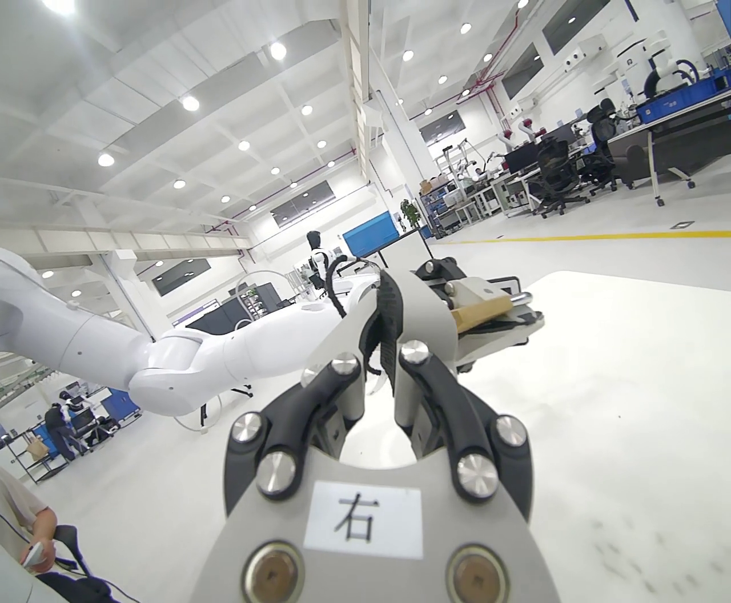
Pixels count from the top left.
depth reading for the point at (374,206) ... 6.82 metres
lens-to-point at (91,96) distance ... 2.73 metres
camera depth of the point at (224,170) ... 5.28 metres
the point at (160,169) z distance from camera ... 4.38 metres
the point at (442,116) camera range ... 6.42 metres
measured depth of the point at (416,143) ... 5.15 metres
